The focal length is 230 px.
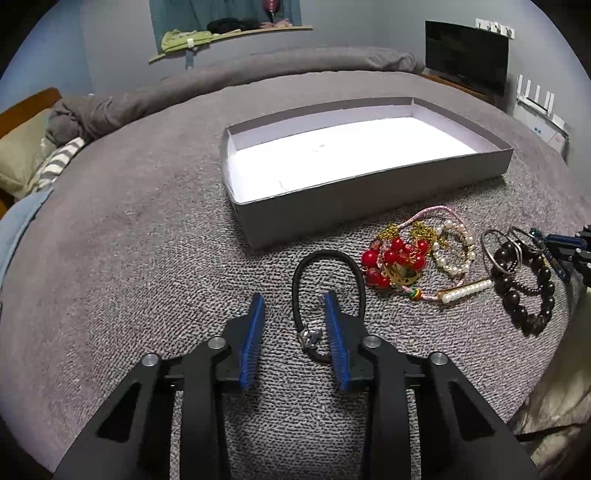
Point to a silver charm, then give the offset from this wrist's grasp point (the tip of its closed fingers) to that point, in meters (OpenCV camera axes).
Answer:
(310, 338), offset (0.007, 0.012, -0.024)

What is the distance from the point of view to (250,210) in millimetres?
117

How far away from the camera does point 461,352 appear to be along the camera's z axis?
10.0 cm

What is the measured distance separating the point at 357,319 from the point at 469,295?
0.10m

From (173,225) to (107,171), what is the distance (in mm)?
339

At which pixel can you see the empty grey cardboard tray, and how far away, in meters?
(369,192), 0.129 meters

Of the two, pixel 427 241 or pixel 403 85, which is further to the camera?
pixel 403 85

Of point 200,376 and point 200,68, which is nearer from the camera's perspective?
point 200,376

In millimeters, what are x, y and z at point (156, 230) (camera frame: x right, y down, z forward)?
(-119, -11, 170)

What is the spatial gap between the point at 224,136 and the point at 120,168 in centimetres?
25.9

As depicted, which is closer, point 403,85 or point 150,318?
point 150,318

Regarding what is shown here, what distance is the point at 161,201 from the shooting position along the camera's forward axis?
21.1 centimetres

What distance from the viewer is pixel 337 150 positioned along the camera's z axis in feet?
0.74

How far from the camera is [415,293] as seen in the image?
119mm

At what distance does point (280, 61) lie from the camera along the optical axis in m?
0.65

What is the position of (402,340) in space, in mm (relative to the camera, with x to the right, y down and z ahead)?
(61, 55, 111)

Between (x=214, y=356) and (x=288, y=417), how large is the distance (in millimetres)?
58

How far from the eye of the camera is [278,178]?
198 mm

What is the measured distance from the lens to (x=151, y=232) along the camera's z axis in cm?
17.0
